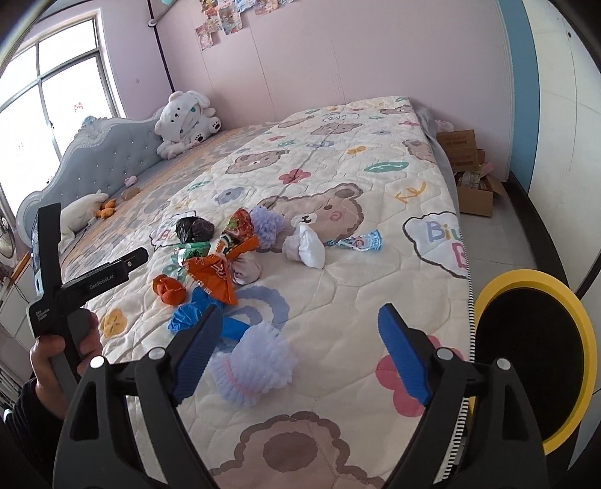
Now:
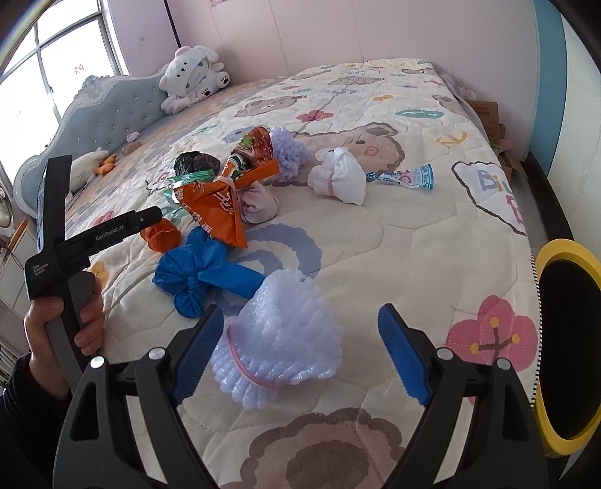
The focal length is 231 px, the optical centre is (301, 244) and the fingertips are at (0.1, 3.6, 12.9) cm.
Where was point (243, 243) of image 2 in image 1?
[234, 301]
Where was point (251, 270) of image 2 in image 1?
[240, 321]
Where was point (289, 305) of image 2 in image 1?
[260, 345]
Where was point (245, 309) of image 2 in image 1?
[235, 348]
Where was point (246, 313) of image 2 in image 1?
[236, 350]
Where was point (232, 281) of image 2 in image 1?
[227, 329]
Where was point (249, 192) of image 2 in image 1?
[237, 262]
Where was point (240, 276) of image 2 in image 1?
[233, 326]
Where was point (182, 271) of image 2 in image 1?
[191, 323]
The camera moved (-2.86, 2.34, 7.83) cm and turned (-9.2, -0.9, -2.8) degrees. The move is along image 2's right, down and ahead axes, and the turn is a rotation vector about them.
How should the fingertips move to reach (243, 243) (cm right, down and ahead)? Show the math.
Same point in image 1: (234, 301)
Lens distortion: too large to triangulate
Depth by eye ≈ 20.4 cm
Right of the camera ≈ -5.3 cm
Down from the camera ≈ 0.0 cm
From the fingertips = (right, down, depth) − fingertips = (-5.3, 0.0, 20.4) − (0.1, 3.6, 12.9) = (-5.4, -3.6, 7.5) cm
Would closing now pinch that exact spot? no
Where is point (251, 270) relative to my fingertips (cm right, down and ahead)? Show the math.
Same point in image 1: (240, 321)
Lens distortion: small
Corrected for the turn = (240, 321) rotated by (9.2, 0.9, 2.8) degrees = (243, 279)
Shift in y = 279 − 270 = 9 px, too small to triangulate
Depth by eye ≈ 17.5 cm
Right of the camera = (x − centre x) × depth ÷ focal length = (251 − 301) × 17.5 ÷ 231 = -3.8 cm
Down from the camera = (y − centre y) × depth ÷ focal length = (270 − 244) × 17.5 ÷ 231 = 2.0 cm
From the fingertips = (right, down, depth) − fingertips = (-3.8, 2.0, 17.5) − (0.1, 3.6, 12.9) = (-3.9, -1.6, 4.6) cm
Would closing now pinch that exact spot? no
